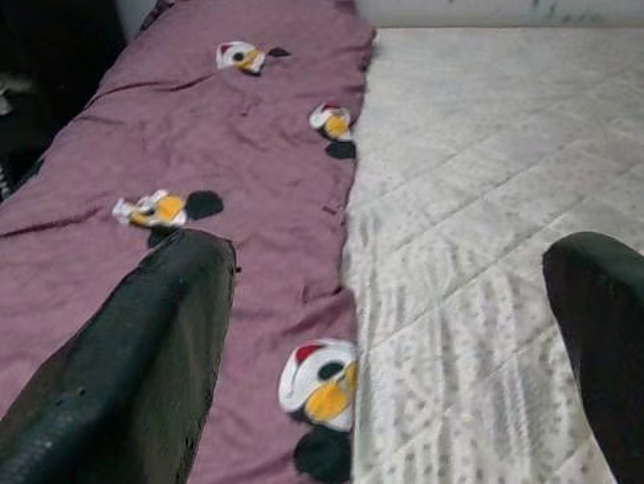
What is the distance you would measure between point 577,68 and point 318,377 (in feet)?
2.703

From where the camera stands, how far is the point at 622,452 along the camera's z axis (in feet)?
0.254

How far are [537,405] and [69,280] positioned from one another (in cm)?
50.3

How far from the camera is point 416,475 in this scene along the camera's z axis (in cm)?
43.7

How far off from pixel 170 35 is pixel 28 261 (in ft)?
1.899

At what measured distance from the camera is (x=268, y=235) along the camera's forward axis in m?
0.638

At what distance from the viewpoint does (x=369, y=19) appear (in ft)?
3.986

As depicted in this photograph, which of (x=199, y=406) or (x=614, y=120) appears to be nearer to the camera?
(x=199, y=406)

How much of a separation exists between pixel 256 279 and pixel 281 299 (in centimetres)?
4.3

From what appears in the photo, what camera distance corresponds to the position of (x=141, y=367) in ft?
0.207

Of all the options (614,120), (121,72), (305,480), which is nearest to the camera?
(305,480)

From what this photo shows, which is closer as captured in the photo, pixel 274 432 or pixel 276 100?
pixel 274 432

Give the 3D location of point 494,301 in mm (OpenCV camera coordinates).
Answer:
(183, 63, 564)

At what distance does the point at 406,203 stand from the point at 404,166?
0.291ft

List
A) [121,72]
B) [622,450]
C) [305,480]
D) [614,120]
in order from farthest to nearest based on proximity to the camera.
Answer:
[121,72] > [614,120] > [305,480] > [622,450]

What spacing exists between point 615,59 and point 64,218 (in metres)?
1.000

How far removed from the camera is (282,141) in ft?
2.615

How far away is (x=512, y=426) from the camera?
460 mm

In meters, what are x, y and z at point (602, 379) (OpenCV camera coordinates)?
(0.044, 0.021, 0.083)

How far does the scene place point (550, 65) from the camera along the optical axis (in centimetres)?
99.8

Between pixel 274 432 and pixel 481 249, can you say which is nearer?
pixel 274 432

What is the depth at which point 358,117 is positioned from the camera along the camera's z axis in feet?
2.918

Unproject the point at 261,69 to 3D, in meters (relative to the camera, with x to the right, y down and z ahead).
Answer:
(-0.110, -0.318, 0.986)
